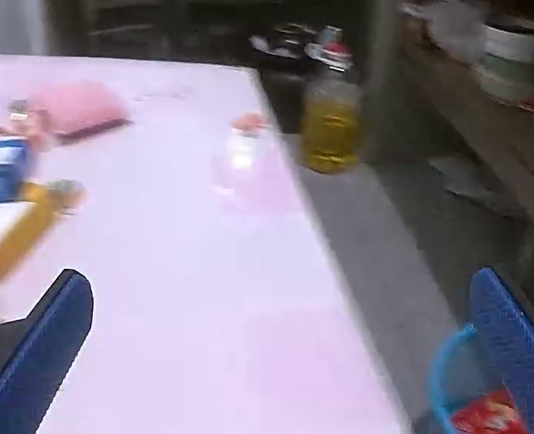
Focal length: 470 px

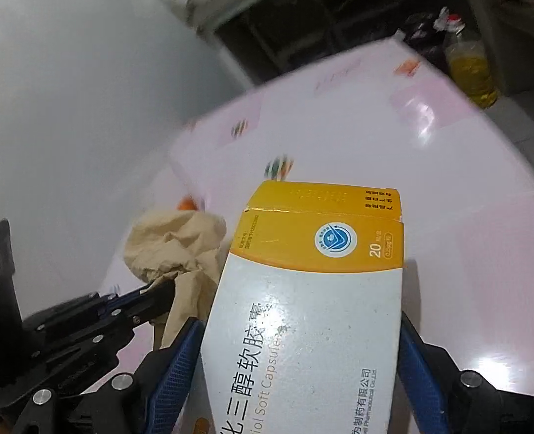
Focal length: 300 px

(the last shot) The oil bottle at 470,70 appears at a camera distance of 78.8 cm.
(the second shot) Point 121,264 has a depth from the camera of 46.4 cm.
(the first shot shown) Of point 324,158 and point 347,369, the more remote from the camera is point 324,158.
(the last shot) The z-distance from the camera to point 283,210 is 13.9 cm.
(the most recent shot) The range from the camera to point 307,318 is 10.4 cm.
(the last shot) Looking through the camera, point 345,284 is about 11.0 cm away.
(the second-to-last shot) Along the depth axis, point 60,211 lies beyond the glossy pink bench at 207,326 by 8.2 cm.
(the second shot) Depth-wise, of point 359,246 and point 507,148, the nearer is point 359,246.
